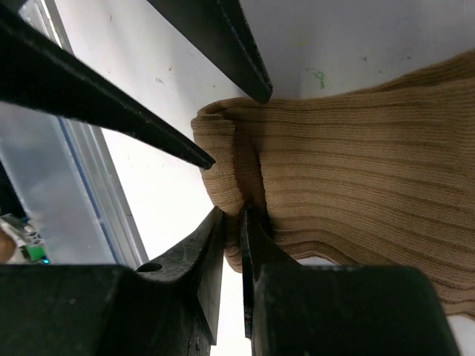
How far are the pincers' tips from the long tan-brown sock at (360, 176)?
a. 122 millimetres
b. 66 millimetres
b
